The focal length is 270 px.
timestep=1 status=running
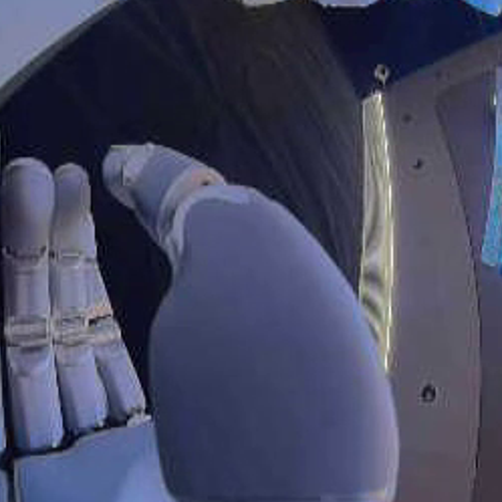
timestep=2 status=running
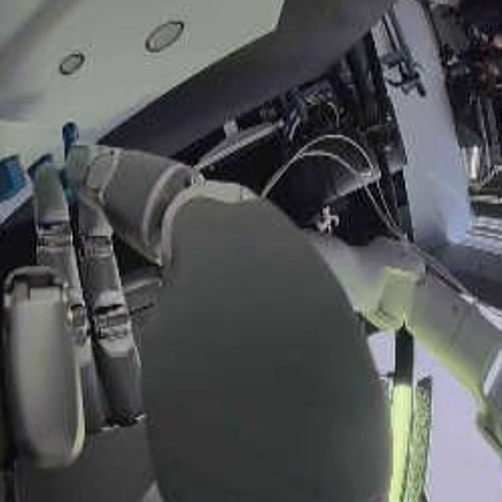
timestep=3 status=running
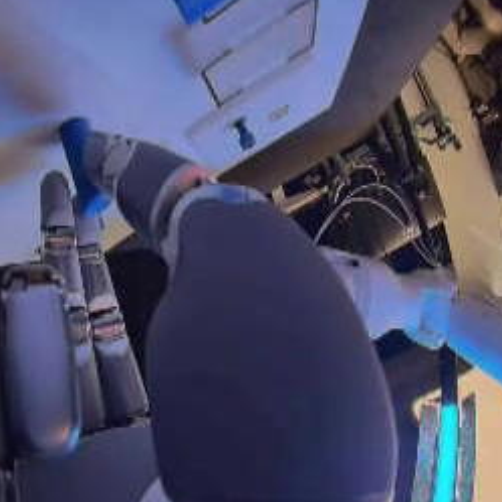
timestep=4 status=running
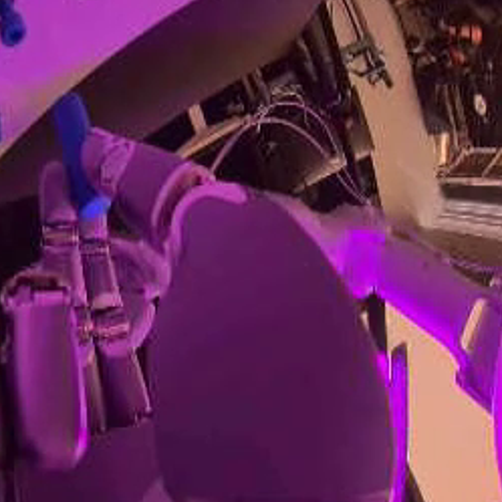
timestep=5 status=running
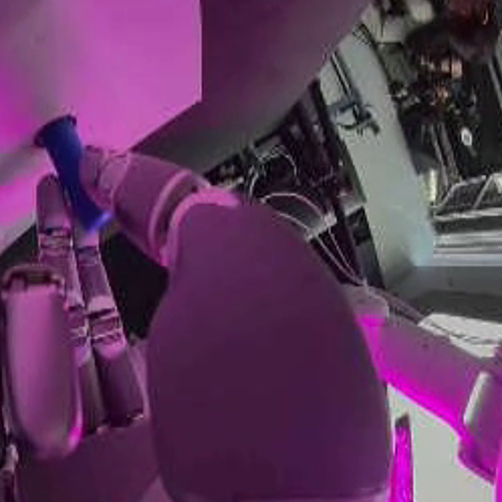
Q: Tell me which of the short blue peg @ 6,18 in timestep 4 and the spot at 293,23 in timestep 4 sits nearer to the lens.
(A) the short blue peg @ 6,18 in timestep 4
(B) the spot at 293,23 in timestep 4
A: A
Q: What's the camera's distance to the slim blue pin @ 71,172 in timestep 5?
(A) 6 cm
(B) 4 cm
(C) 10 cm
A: C
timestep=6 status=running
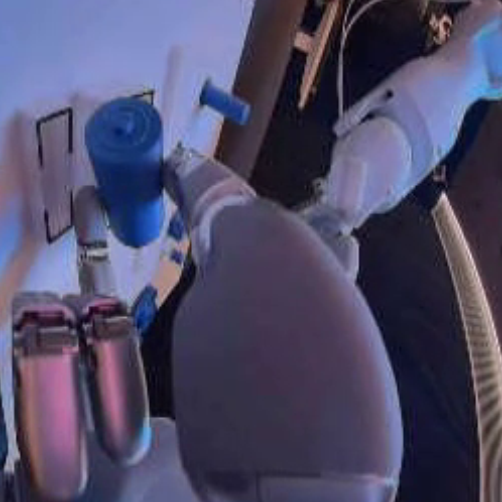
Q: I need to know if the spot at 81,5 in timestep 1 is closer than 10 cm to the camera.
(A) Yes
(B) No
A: B
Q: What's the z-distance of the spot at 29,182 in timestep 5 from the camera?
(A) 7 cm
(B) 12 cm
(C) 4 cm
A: B
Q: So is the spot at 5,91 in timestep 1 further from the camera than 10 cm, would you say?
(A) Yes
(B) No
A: A
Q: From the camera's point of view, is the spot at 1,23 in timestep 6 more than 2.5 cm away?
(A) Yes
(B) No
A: A
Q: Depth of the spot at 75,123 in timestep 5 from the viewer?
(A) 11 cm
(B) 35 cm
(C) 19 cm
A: A
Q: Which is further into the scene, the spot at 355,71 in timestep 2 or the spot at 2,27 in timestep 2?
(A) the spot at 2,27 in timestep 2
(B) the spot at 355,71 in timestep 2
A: B
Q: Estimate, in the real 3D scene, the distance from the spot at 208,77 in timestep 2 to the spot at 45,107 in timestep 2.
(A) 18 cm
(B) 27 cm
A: A
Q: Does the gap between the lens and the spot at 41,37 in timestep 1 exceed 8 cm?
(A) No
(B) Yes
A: B
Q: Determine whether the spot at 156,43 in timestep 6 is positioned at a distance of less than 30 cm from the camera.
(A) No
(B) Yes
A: B
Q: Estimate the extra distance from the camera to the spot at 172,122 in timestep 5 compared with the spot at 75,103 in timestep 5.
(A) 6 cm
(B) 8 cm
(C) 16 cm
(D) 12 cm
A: D
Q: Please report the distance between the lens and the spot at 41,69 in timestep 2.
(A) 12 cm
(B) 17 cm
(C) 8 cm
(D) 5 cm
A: C
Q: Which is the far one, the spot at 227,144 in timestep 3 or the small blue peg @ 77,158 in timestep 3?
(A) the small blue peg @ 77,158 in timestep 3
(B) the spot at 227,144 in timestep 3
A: B
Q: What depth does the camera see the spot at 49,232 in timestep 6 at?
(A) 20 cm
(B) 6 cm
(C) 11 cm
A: C
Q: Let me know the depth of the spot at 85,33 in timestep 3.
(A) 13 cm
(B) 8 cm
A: B
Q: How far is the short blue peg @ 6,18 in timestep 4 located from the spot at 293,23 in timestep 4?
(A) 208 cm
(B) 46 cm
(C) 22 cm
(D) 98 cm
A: B
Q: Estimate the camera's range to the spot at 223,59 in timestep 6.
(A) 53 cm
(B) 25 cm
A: B
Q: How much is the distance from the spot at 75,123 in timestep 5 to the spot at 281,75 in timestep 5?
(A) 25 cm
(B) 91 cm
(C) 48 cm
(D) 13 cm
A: A
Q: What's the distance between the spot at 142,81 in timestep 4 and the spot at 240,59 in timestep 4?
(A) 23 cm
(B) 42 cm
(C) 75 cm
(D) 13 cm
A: A
